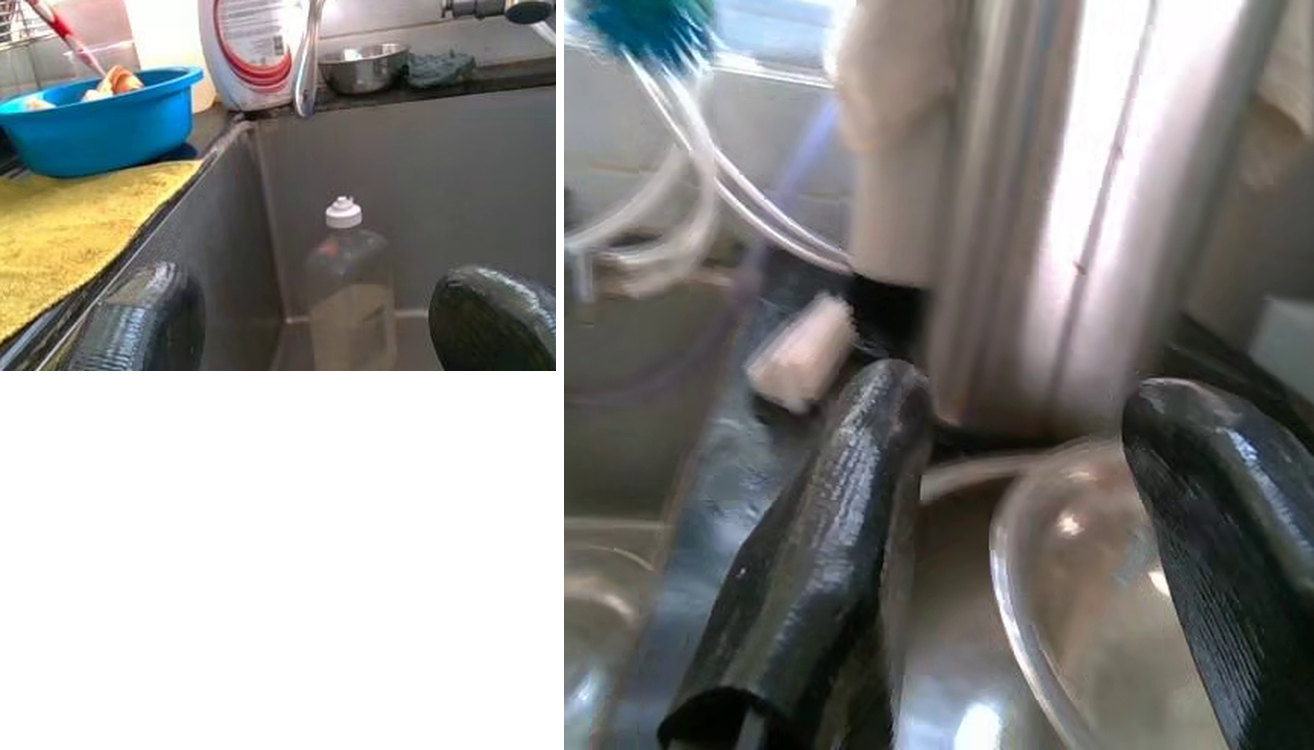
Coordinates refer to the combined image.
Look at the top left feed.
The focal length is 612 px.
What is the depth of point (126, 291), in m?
0.09
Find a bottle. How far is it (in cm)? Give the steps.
Location: (348, 297)
Opposite edges: (306, 299), (394, 292)
Apparent span = √((394 − 306)² + (299 − 292)²) = 88 px
Actual span ≈ 7.4 cm
Depth = focal length × actual span / apparent span = 612 × 7.4 / 88 = 51.5 cm
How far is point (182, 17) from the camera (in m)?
0.54
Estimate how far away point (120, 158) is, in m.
0.43
